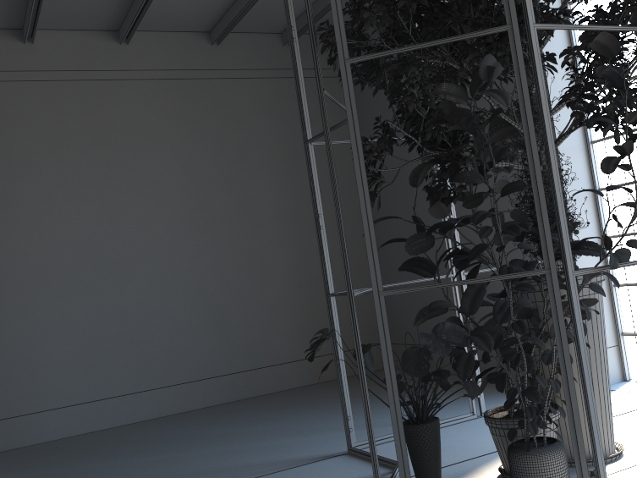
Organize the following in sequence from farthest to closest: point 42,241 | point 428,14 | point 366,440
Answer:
point 42,241
point 366,440
point 428,14

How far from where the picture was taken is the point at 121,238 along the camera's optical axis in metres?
8.26

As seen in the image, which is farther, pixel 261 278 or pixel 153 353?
pixel 261 278

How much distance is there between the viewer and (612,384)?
6374 mm

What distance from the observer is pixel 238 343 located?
869cm

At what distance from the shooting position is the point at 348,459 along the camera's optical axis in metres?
5.17

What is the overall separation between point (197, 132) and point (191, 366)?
2.69 meters

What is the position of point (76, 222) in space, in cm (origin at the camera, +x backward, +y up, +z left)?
(-808, 17, 258)

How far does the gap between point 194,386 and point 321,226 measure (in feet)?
12.2

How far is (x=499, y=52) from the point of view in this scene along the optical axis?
3837 millimetres

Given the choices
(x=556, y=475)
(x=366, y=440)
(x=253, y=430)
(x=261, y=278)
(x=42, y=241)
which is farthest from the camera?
(x=261, y=278)

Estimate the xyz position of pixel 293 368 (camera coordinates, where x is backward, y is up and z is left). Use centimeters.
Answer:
(-894, -154, 30)

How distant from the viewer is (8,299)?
7722 millimetres

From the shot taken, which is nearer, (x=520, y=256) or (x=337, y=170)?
(x=520, y=256)

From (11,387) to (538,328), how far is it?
5.59m

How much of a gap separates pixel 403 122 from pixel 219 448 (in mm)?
3251

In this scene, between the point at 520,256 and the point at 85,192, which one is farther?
the point at 85,192

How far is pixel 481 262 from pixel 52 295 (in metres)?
5.28

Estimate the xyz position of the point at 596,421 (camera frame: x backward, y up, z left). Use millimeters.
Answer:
(-3250, -800, -1218)

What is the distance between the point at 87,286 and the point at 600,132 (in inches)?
211

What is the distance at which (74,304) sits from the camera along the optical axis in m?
7.99

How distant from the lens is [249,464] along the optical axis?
18.0 ft

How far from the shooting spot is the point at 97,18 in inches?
316
